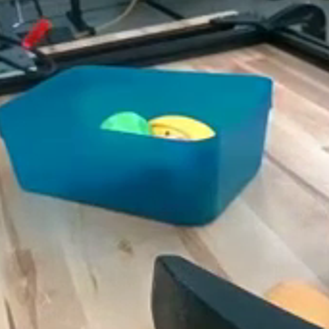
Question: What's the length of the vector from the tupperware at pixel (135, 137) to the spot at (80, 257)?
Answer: 87 millimeters

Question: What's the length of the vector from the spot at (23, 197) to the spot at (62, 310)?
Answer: 152 millimeters

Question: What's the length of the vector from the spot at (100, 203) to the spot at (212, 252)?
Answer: 96 millimeters

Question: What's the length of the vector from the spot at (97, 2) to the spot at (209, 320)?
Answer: 4705 millimeters

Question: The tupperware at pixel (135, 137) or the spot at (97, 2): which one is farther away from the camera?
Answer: the spot at (97, 2)

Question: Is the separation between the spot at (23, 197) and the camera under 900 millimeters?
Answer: yep

